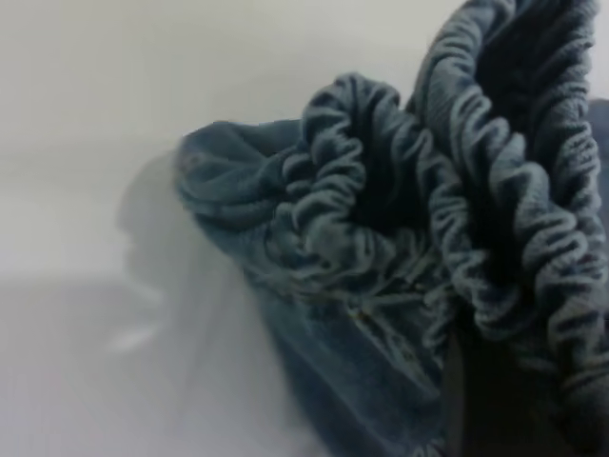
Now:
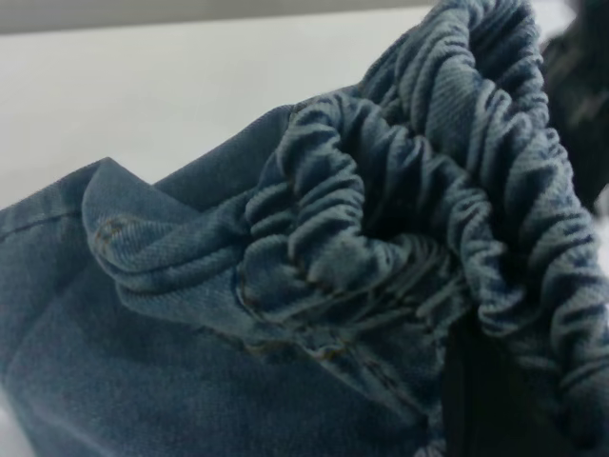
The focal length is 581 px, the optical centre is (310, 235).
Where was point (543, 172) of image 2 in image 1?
moved
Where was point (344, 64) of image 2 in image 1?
out of view
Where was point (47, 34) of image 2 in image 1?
out of view
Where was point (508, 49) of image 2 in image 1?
moved
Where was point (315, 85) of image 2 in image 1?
out of view
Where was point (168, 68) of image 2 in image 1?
out of view
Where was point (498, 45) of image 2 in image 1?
moved
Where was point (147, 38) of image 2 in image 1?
out of view
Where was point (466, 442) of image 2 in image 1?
on the gripper
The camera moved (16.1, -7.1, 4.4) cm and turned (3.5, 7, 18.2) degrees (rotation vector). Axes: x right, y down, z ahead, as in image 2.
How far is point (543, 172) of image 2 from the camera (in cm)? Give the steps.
Same point in image 1: it moved, so can't triangulate
Estimated depth ~ 10.6 cm
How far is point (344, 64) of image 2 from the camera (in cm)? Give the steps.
Same point in image 1: out of view, so can't triangulate
Estimated depth ~ 49.3 cm
